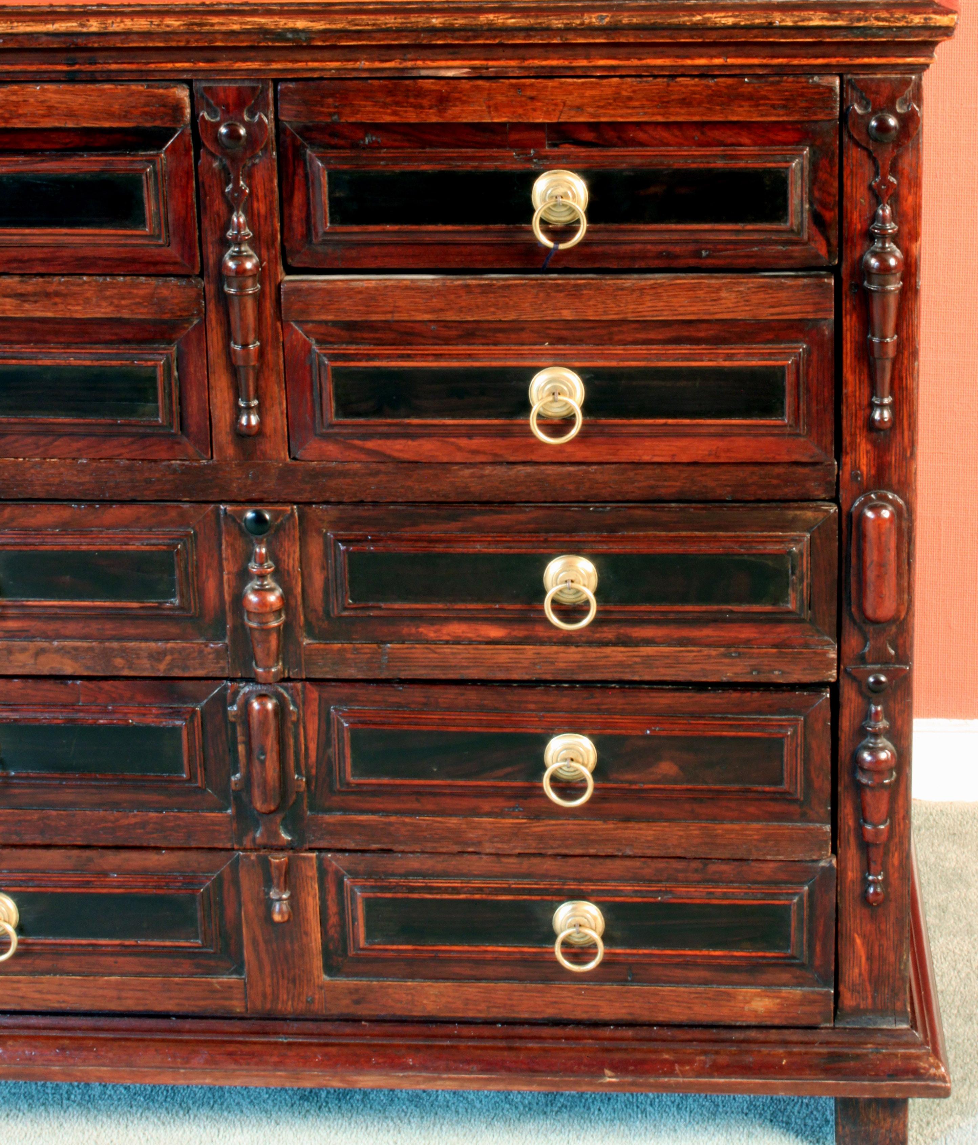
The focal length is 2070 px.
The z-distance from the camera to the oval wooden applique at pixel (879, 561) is 1.59 m.
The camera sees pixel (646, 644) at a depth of 1.62 m.
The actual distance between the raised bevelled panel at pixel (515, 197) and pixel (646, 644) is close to 0.36 m.
